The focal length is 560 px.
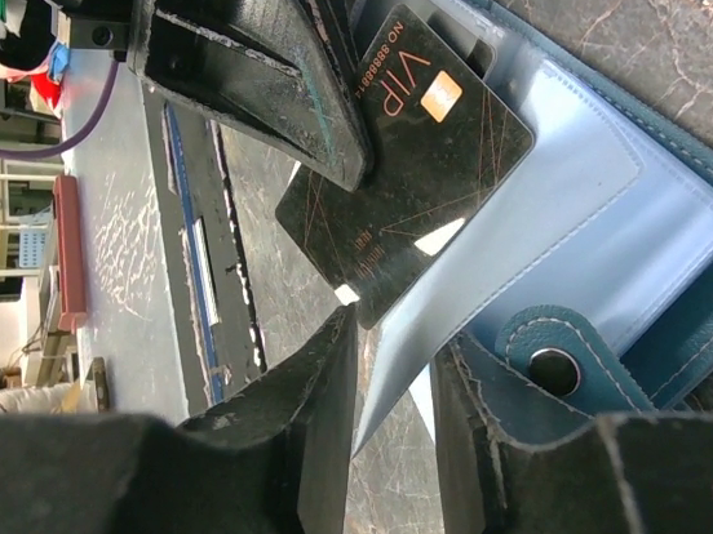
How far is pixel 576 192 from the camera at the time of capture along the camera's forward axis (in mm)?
113

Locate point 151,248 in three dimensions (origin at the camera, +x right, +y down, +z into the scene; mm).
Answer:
(-156, -15, 441)

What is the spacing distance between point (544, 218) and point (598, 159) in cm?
1.7

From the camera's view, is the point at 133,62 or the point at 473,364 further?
the point at 133,62

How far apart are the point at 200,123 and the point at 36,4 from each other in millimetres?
596

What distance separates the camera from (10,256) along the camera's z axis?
13.372 feet

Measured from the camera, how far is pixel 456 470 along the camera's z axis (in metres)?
0.09

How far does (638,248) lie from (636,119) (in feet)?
0.10

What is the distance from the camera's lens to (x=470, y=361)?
10.0cm

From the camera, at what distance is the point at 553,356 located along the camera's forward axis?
97 millimetres

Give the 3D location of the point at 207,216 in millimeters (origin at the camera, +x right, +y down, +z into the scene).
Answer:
(-89, -31, 343)

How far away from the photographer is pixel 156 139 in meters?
0.43

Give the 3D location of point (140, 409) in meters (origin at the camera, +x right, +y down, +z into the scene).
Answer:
(-0.178, 0.118, 0.479)

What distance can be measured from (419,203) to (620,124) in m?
0.06

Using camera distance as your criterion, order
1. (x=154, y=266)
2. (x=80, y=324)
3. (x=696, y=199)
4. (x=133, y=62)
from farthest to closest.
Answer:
(x=80, y=324)
(x=154, y=266)
(x=133, y=62)
(x=696, y=199)

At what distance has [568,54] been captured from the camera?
12.5 cm

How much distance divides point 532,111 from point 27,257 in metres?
4.16

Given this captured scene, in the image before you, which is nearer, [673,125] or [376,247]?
[673,125]

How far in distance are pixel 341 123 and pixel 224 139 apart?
7.05 inches

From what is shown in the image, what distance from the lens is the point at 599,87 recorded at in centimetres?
11.8

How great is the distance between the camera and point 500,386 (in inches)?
3.48

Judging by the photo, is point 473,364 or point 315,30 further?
point 315,30

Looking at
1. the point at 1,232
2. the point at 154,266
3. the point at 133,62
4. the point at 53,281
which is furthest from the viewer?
the point at 1,232
